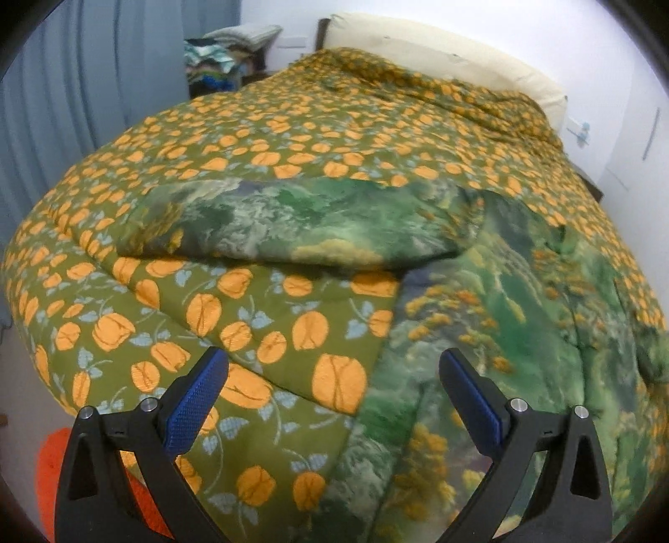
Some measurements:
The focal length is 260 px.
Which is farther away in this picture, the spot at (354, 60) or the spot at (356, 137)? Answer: The spot at (354, 60)
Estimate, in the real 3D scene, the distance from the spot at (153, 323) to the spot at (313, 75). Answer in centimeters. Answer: 149.0cm
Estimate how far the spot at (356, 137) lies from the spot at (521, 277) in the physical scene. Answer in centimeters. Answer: 48.0cm
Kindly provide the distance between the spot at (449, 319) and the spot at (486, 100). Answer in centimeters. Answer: 143.0cm
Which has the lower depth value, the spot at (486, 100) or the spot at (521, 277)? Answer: The spot at (521, 277)
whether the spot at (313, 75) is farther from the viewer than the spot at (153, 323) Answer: Yep
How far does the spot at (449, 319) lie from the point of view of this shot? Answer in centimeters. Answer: 22.6cm
